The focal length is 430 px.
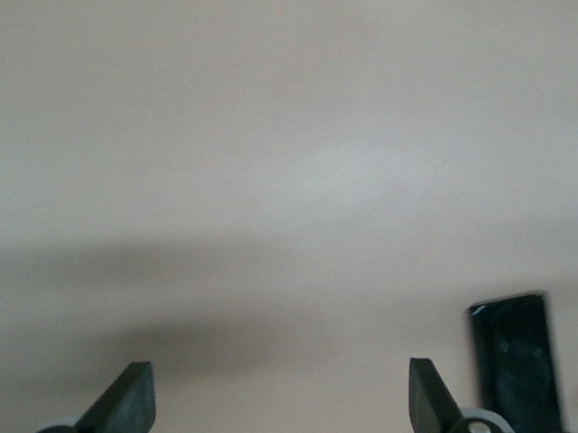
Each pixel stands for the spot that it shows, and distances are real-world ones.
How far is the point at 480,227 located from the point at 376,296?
0.110m

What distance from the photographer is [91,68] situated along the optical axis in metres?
0.322

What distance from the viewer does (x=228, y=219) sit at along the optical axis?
0.338 m

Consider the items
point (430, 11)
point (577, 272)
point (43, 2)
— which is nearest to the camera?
point (43, 2)

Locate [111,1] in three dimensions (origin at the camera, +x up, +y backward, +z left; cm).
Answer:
(16.1, -32.3, 13.2)

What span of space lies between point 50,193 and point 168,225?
8.6 cm

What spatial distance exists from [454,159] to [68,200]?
1.013 ft

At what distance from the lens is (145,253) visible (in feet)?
1.083

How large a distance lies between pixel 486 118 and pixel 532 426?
0.270 meters

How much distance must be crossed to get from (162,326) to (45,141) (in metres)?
0.160

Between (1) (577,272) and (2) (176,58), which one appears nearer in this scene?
(2) (176,58)

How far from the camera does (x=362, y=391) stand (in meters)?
0.355

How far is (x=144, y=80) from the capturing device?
327 millimetres

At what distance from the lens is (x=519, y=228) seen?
372 mm

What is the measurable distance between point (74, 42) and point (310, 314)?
272 millimetres

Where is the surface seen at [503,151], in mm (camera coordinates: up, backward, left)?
(57, -369, -190)

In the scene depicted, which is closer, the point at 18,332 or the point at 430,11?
the point at 18,332

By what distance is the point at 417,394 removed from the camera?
136mm

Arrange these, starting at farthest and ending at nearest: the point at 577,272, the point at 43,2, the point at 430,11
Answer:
the point at 577,272, the point at 430,11, the point at 43,2

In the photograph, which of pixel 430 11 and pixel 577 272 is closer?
pixel 430 11

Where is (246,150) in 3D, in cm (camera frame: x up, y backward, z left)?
(5.2, -33.9, 3.3)

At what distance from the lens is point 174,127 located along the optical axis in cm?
33.1

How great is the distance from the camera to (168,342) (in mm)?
333
